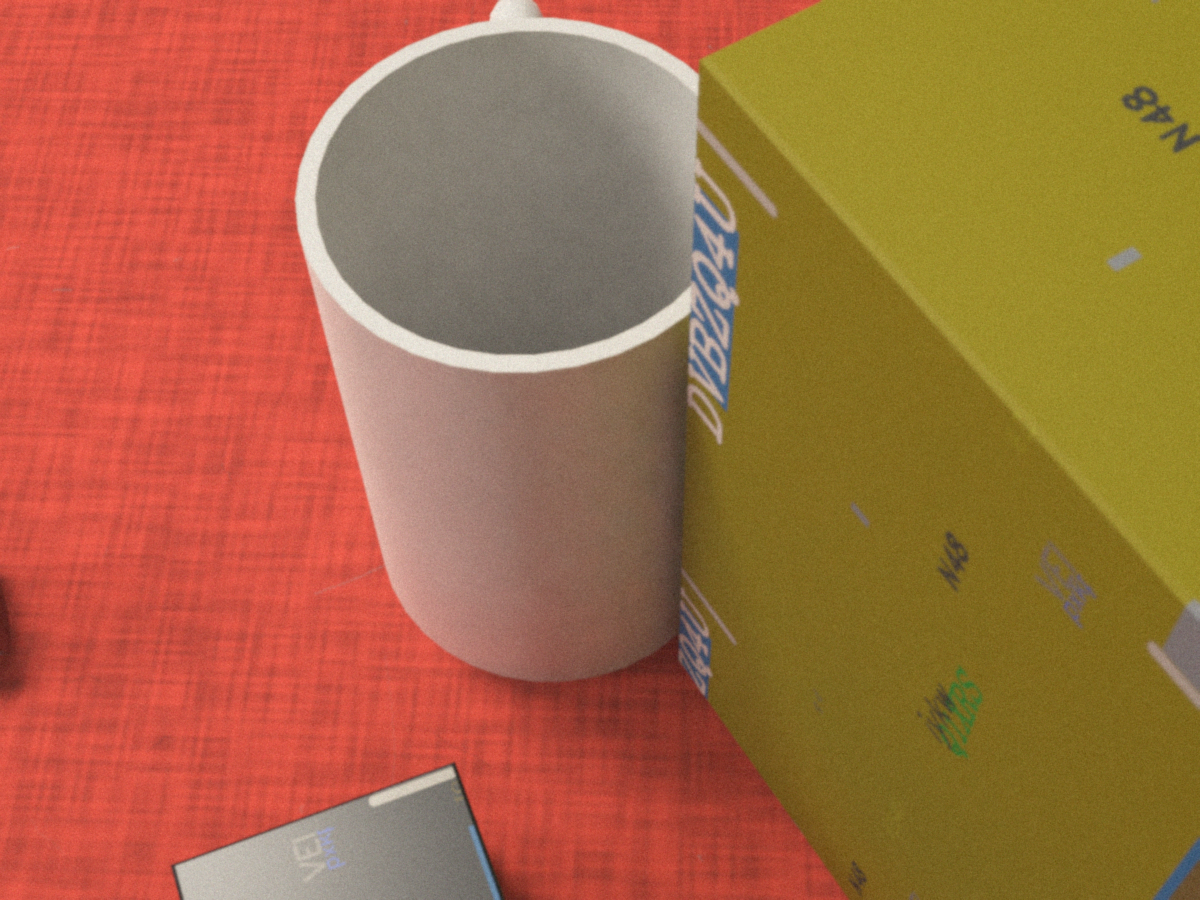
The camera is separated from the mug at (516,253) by 35.1 cm.
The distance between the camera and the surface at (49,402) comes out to 39.5 cm.
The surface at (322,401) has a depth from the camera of 39.3 cm.
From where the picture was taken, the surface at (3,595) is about 36.9 cm away.
